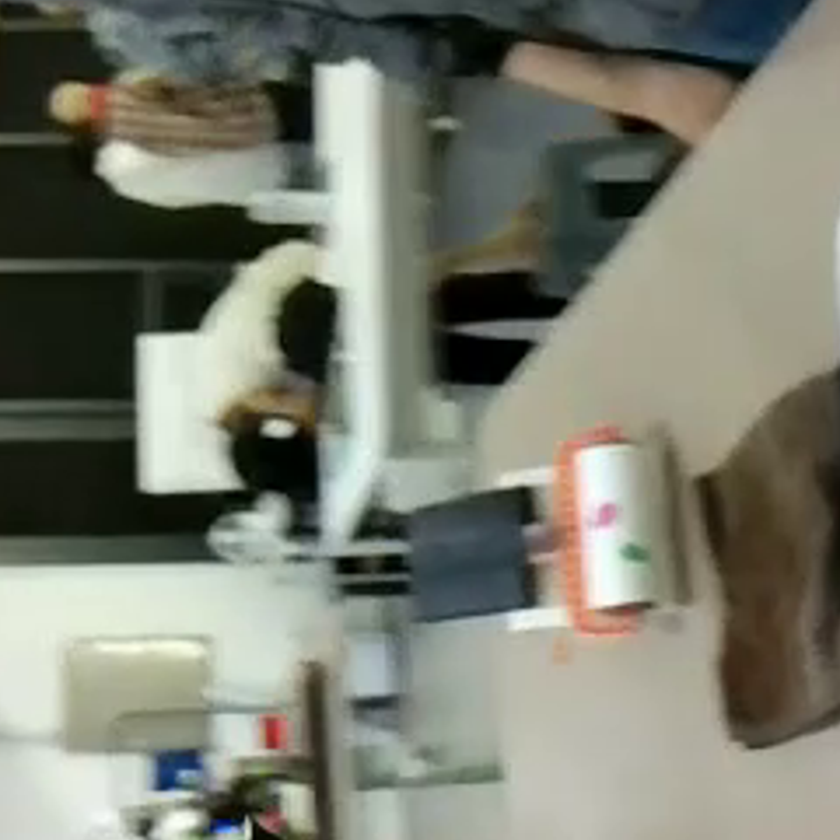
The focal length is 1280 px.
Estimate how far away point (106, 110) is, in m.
4.919
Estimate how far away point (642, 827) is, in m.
0.874
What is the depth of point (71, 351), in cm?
587.1
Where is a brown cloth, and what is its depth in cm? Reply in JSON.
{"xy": [799, 652], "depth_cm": 61.3}
